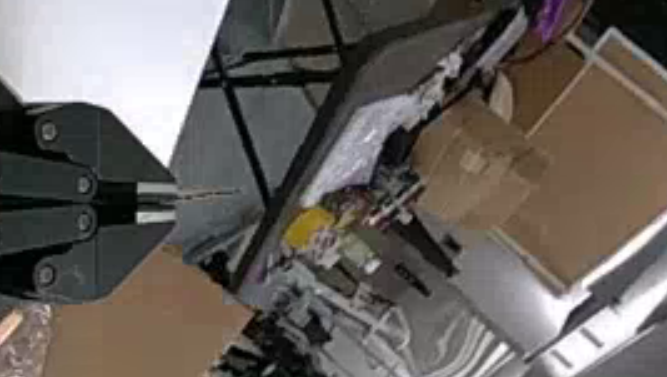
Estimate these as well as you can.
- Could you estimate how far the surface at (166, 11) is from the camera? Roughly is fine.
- roughly 0.36 m
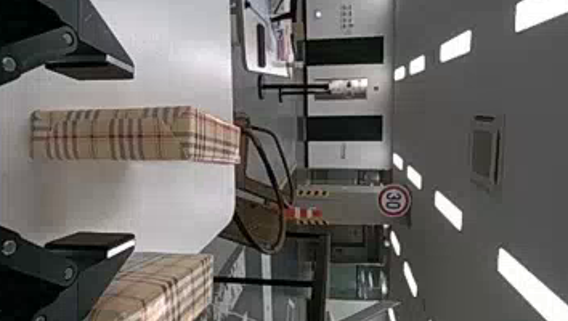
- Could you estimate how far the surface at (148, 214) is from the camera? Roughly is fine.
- roughly 0.38 m
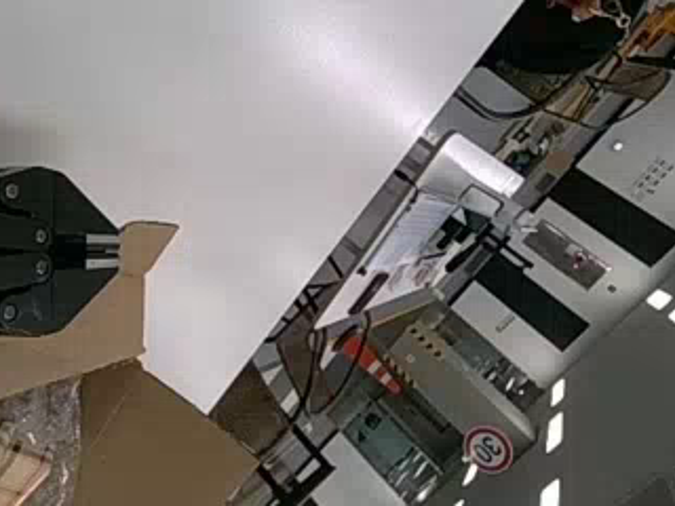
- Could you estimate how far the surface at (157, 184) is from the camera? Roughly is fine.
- roughly 0.32 m
